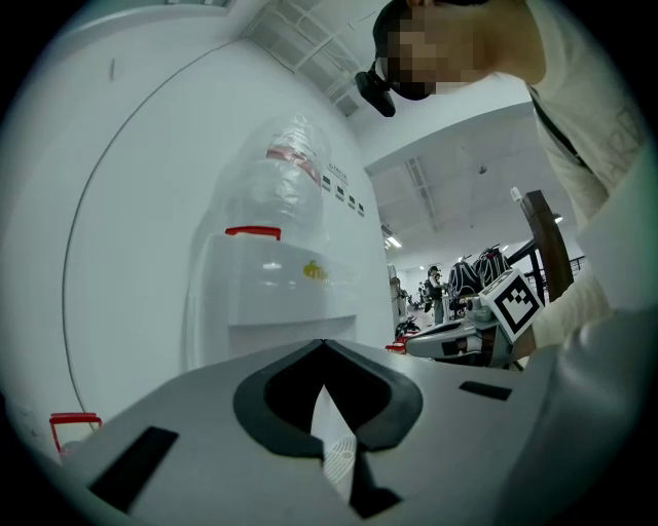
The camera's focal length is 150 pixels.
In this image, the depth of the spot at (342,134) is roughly 1402 millimeters.
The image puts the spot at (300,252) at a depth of 225 millimeters.
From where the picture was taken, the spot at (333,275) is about 271 millimeters away.
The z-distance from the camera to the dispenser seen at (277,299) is 179 millimeters.
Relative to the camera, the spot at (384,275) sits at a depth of 1249 millimeters.
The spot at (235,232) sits 262 millimeters from the camera.
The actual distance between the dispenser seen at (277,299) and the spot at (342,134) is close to 1915 millimeters.
